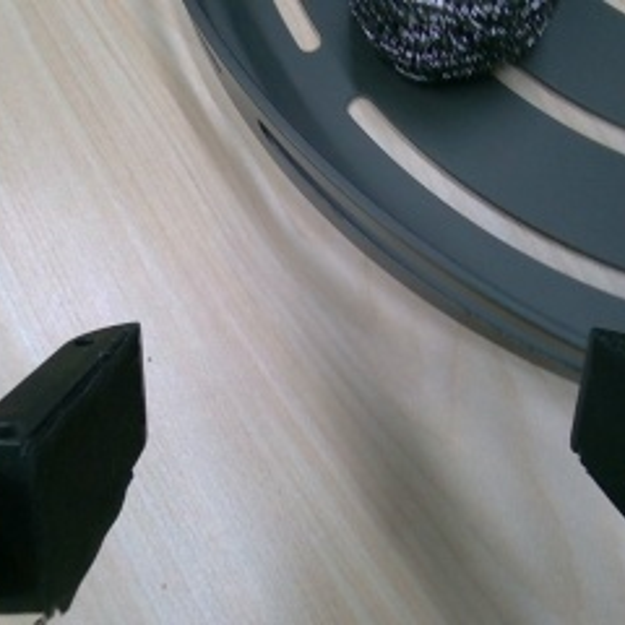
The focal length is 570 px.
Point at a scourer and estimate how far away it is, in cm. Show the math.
Position in the image: (444, 40)
Edge pixels: (373, 41), (535, 41)
Apparent size = 535 − 373 = 162 px
Actual size ≈ 4.4 cm
Distance from the camera = focal length × actual size / apparent size = 570 × 4.4 / 162 = 15.5 cm
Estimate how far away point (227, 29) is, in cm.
17.8
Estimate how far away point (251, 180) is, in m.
0.17
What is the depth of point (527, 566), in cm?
15.1
